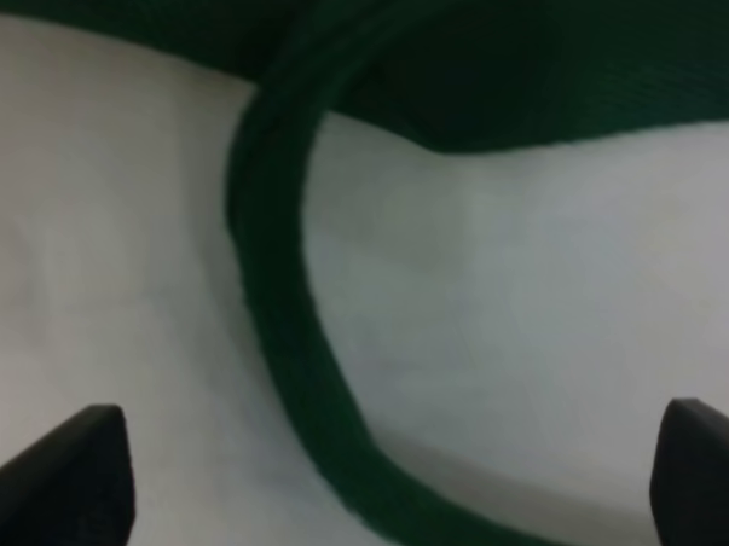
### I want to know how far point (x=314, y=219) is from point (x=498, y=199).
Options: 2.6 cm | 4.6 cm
4.6 cm

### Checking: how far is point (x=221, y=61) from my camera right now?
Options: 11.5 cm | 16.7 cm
16.7 cm

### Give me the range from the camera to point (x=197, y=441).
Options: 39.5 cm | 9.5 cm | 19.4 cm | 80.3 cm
19.4 cm

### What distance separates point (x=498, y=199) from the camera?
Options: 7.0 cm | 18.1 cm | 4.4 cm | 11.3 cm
18.1 cm

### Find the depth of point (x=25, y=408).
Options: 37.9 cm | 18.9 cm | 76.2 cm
18.9 cm

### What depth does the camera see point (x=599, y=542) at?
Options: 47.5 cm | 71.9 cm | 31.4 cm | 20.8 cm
20.8 cm

